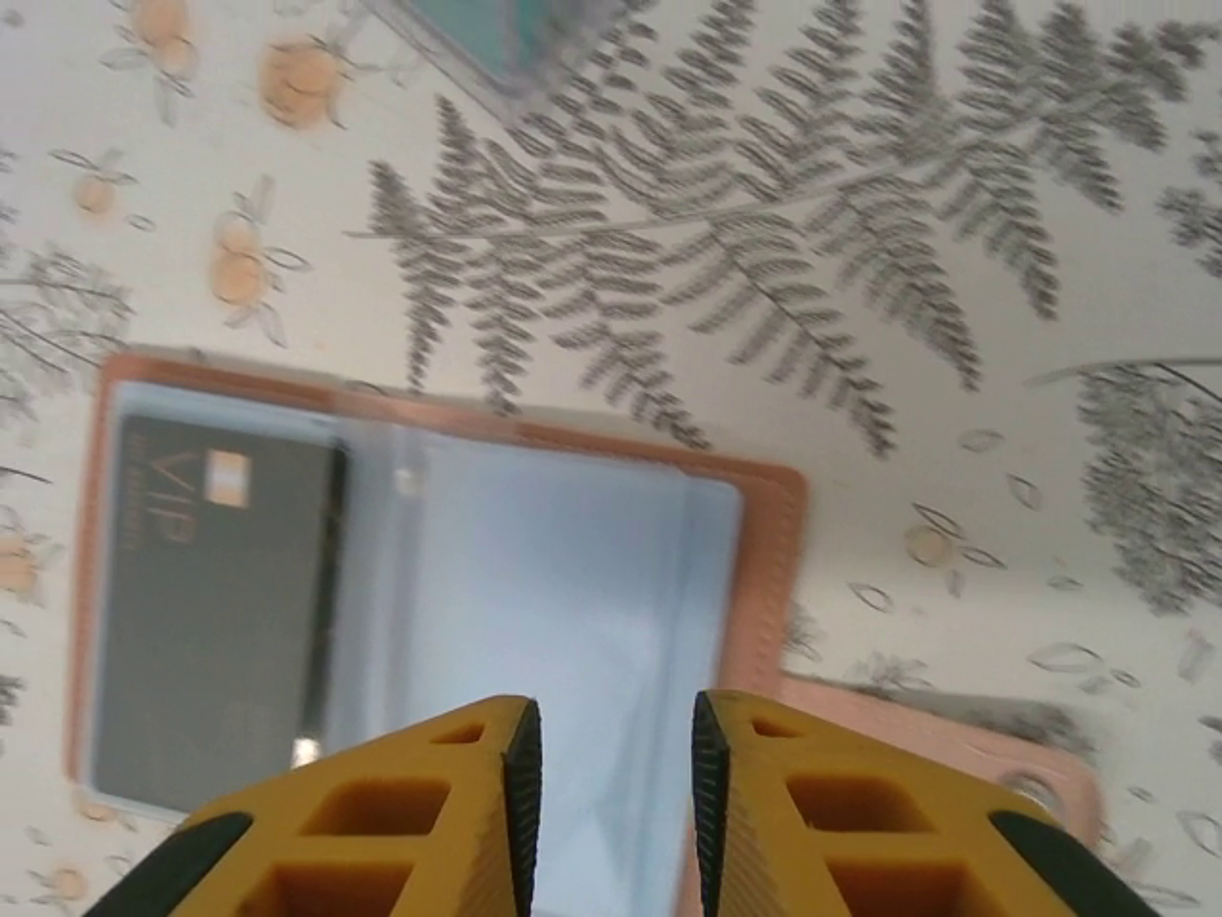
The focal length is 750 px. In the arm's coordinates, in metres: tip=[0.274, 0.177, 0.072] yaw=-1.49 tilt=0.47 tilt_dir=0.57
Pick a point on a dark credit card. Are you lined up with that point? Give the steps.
Dark credit card: pixel (210, 612)
Going straight down, the gripper lands at: (685, 612)
Error right in the picture ≈ -0.102 m
Error up in the picture ≈ -0.003 m
Picture right, in the arm's axes = (cos(yaw), sin(yaw)) = (cos(-1.49), sin(-1.49)) = (0.081, -0.997)
Picture up, in the arm's axes = (-sin(yaw), cos(yaw)) = (0.997, 0.081)
Move = error right · picture right + error up · picture up = -0.102 · (0.081, -0.997) + (-0.003) · (0.997, 0.081) = (-0.011, 0.101) m
New position = tip + move = (0.274, 0.177) + (-0.011, 0.101) = (0.263, 0.278) m
Length of the move = √((-0.011)² + 0.101²) = 0.102 m
Lined up (within 0.02 m)? 0.102 ≥ 0.02, so no
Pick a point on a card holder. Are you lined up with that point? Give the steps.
Card holder: pixel (573, 575)
Going straight down, the gripper lands at: (685, 612)
Error right in the picture ≈ -0.024 m
Error up in the picture ≈ 0.007 m
Picture right, in the arm's axes = (cos(yaw), sin(yaw)) = (cos(-1.49), sin(-1.49)) = (0.081, -0.997)
Picture up, in the arm's axes = (-sin(yaw), cos(yaw)) = (0.997, 0.081)
Move = error right · picture right + error up · picture up = -0.024 · (0.081, -0.997) + 0.007 · (0.997, 0.081) = (0.005, 0.024) m
New position = tip + move = (0.274, 0.177) + (0.005, 0.024) = (0.279, 0.201) m
Length of the move = √(0.005² + 0.024²) = 0.025 m
Lined up (within 0.02 m)? 0.025 ≥ 0.02, so no
